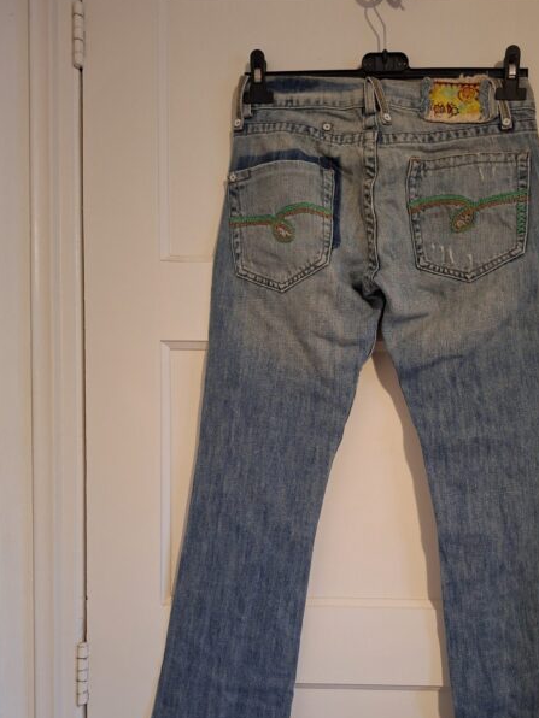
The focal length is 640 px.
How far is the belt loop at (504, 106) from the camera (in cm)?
77.0
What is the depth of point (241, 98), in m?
0.773
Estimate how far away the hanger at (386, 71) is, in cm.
77.5
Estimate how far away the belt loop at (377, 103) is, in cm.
77.0
